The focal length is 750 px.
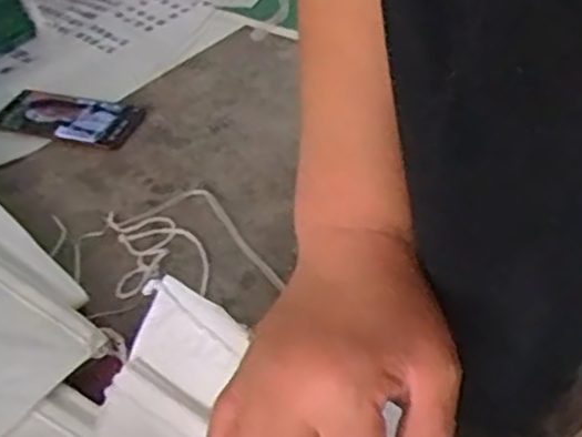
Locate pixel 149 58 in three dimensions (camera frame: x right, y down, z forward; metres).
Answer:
(-0.172, -0.194, 0.902)

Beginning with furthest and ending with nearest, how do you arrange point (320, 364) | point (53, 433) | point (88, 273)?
point (88, 273), point (53, 433), point (320, 364)

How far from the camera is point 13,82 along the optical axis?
839mm

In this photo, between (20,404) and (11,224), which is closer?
(20,404)

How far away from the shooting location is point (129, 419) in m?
0.40

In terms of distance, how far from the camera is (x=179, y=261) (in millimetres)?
645

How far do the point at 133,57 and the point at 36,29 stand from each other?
0.12m

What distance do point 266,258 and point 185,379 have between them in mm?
258

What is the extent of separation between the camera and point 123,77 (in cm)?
89.2

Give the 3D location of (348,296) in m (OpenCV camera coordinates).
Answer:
(0.024, 0.033, 0.315)

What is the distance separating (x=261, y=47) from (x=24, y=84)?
280 millimetres

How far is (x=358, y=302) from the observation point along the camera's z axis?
0.31 m

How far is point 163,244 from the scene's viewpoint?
0.66 m

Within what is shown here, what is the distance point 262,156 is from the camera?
0.75 m

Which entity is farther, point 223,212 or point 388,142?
point 223,212

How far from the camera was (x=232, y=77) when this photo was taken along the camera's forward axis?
86.2cm

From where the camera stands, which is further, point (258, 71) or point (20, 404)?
point (258, 71)

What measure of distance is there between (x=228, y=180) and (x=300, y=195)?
0.37m

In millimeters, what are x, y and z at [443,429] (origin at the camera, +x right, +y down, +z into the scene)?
(63, 86, 305)

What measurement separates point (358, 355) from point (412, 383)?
0.096 ft

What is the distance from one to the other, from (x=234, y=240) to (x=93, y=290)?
12.8 cm

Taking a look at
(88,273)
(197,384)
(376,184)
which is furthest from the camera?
(88,273)

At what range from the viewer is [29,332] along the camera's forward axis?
0.57 meters
